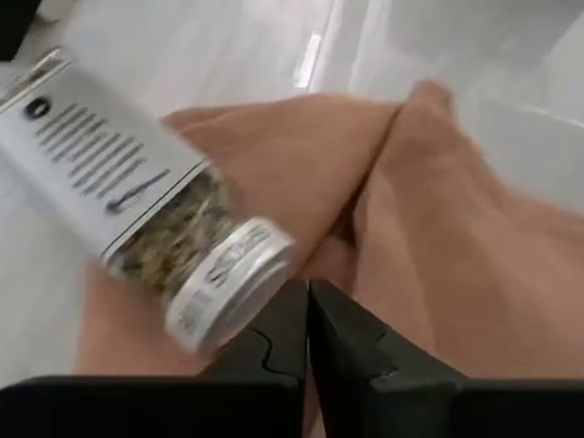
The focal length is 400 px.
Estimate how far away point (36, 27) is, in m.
0.191
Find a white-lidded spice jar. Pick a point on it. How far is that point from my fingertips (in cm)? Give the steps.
Where the fingertips would meet: pixel (309, 298), depth ≈ 11.0 cm
White-lidded spice jar: pixel (127, 182), depth ≈ 11.7 cm
Forward = object depth - fingertip depth = 11.7 - 11.0 = 0.7 cm
Right of the fingertips ≈ -5.2 cm
Down from the fingertips ≈ -3.2 cm
Distance = √(forward² + right² + down²) = √(0.7² + (-5.2)² + (-3.2)²) = 6.1 cm
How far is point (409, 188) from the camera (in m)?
0.159
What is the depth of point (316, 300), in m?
0.088
